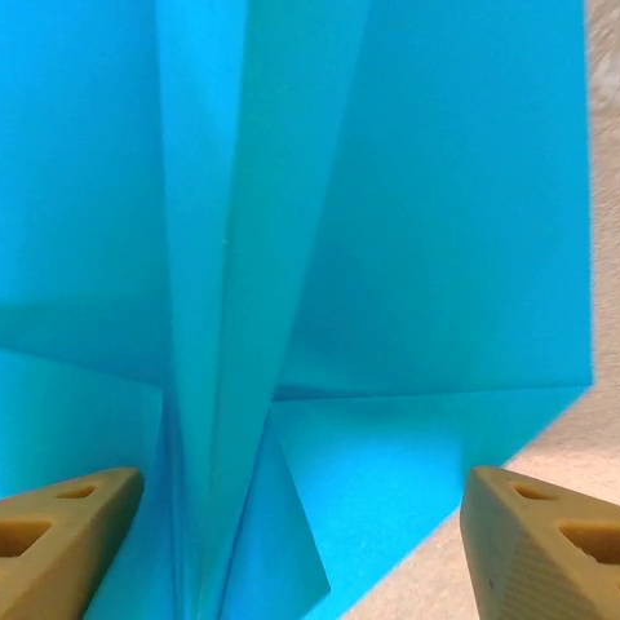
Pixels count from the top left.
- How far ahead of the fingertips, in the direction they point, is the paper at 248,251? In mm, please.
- 17 mm
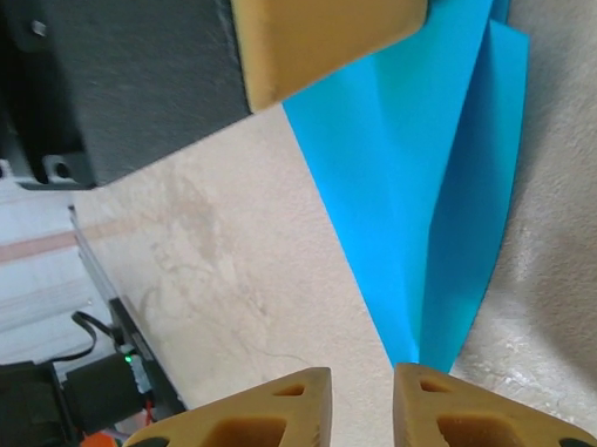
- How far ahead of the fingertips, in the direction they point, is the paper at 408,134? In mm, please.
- 34 mm
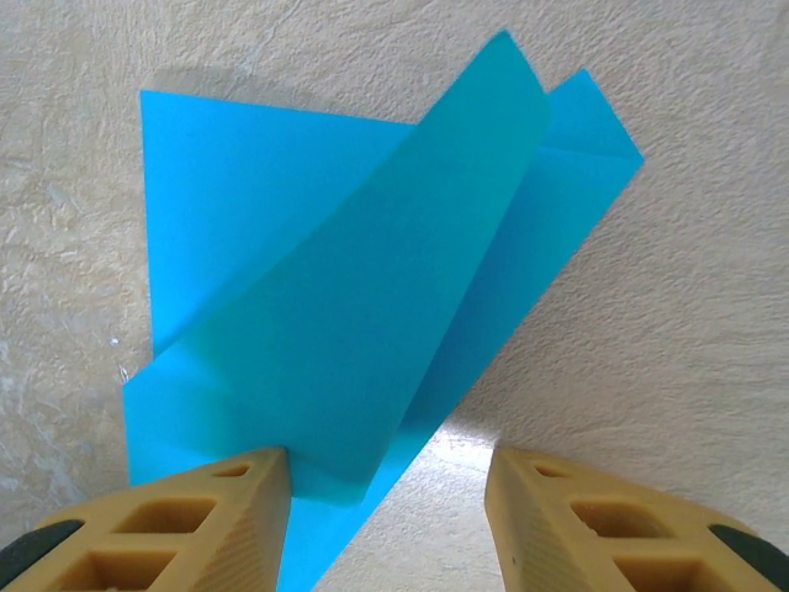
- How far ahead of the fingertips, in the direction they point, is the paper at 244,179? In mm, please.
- 16 mm
